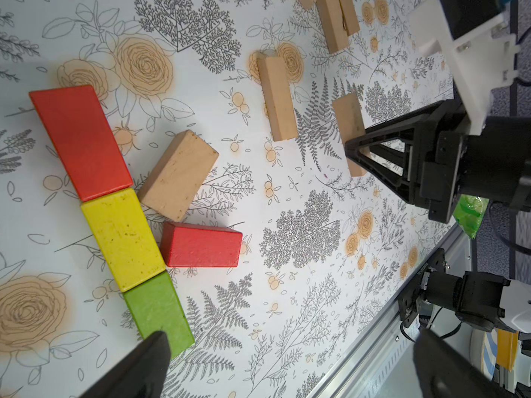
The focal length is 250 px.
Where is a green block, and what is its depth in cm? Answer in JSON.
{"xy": [153, 300], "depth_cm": 17.5}
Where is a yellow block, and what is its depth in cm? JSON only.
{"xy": [113, 213], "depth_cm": 15.8}
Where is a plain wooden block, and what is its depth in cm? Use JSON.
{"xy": [168, 192], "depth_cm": 17.8}
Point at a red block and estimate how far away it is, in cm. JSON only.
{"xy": [70, 112], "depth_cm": 14.3}
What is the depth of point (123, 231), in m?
0.162
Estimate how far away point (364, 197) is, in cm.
38.0
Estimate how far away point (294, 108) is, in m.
0.284
